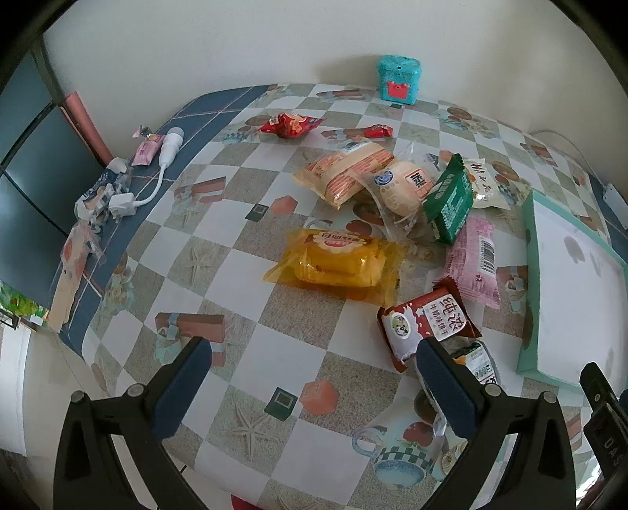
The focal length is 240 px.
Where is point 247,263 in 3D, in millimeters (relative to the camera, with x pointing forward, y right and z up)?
(243, -68, 7)

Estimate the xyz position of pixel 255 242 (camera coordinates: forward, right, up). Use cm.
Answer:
(25.3, -6.2, 3.0)

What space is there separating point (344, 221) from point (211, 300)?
161 mm

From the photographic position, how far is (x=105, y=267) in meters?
0.275

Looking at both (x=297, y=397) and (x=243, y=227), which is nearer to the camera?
(x=297, y=397)

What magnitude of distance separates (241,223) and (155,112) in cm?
85.1

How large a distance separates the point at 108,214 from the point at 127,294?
21.7 cm

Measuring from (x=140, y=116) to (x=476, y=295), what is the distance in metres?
1.202

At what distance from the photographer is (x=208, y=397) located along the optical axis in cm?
18.2

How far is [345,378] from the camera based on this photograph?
0.596 feet

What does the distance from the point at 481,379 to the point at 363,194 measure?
0.226 m

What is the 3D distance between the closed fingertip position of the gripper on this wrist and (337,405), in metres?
0.087

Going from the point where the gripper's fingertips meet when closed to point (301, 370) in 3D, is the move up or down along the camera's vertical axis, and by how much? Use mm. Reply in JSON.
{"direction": "down", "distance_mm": 49}

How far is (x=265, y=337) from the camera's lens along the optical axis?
205mm

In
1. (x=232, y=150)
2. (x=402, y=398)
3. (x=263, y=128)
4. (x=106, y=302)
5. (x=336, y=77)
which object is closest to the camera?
(x=402, y=398)

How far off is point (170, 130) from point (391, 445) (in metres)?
0.595

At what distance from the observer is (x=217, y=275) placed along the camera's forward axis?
0.241m

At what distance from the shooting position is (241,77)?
473 millimetres

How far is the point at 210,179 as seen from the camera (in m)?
0.316

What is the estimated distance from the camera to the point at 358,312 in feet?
0.675

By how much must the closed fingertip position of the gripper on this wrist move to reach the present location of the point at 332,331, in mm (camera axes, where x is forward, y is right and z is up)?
(71, 17, -18)

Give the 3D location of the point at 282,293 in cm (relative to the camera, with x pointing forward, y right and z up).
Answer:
(22.3, -2.9, -2.2)

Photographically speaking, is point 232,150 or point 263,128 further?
point 232,150

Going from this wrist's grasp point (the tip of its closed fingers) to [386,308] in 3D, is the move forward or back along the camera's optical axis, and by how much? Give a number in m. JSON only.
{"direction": "forward", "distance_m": 0.053}

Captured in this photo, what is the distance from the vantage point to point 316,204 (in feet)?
0.875

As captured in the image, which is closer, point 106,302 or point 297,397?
point 297,397

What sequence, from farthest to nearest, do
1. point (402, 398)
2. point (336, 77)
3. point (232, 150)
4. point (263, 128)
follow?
point (336, 77) > point (232, 150) > point (263, 128) > point (402, 398)
